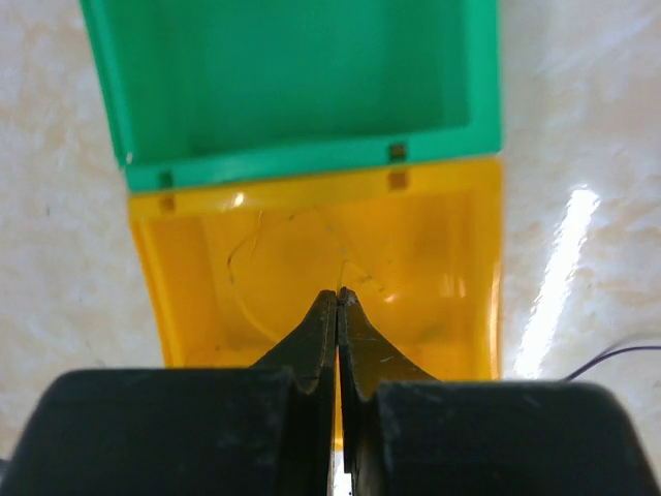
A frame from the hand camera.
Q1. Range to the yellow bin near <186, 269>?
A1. 22.3 centimetres

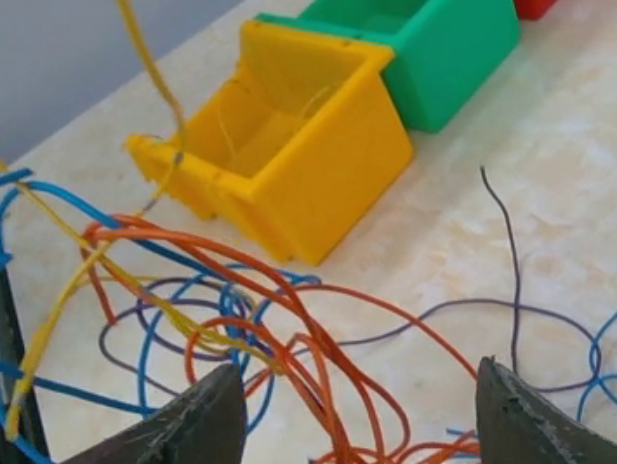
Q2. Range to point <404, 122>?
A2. 45.6 centimetres

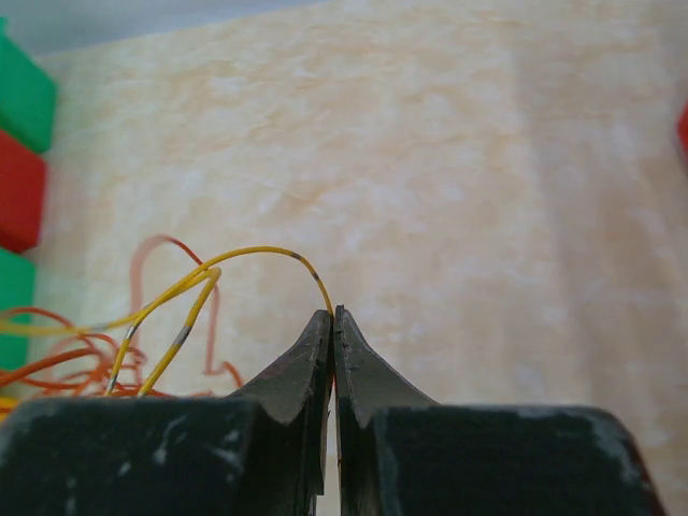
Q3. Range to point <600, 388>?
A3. 24.3 centimetres

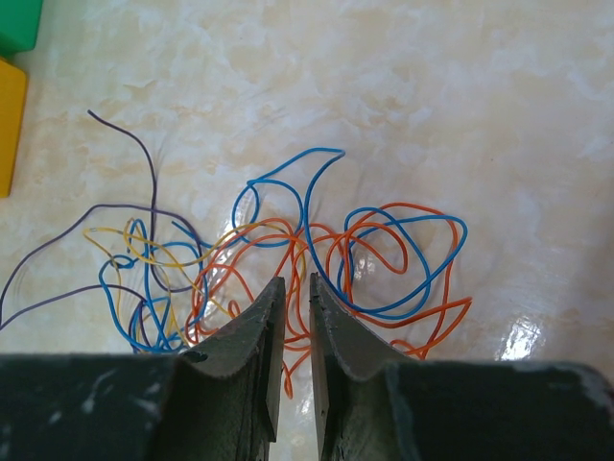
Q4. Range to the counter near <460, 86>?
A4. 20.1 centimetres

